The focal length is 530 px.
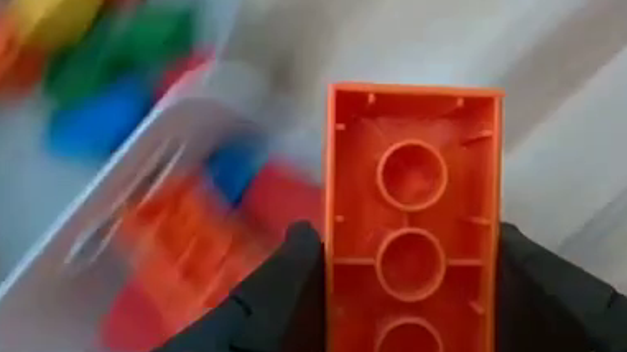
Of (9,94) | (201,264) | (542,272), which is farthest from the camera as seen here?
(9,94)

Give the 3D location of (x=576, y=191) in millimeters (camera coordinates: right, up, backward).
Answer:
(113, -7, -221)

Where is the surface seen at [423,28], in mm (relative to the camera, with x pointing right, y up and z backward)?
(51, 68, -240)

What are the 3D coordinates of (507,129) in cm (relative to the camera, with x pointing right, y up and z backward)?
(8.6, 2.1, -22.9)

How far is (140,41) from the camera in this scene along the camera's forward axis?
0.249 meters

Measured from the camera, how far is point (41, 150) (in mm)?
285

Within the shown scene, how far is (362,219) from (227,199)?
5.26 inches

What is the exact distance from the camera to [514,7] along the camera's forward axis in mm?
230

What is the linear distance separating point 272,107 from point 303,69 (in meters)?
0.024

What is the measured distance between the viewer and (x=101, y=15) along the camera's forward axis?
266 millimetres

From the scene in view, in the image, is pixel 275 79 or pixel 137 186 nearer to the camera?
pixel 137 186

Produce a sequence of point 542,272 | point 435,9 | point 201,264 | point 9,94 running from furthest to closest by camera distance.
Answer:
point 9,94
point 435,9
point 201,264
point 542,272

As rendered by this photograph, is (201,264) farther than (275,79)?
No

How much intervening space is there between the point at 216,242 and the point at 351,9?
0.410ft

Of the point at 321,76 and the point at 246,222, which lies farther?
the point at 321,76

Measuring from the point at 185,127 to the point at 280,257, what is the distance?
12.8cm

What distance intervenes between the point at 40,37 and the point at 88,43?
0.021m

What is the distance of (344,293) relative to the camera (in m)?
0.092

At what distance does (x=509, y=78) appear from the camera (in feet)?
0.754

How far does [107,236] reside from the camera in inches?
8.69

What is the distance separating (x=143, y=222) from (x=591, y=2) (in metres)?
0.212

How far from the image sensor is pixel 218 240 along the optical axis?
0.210 metres

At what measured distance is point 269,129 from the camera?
258 mm
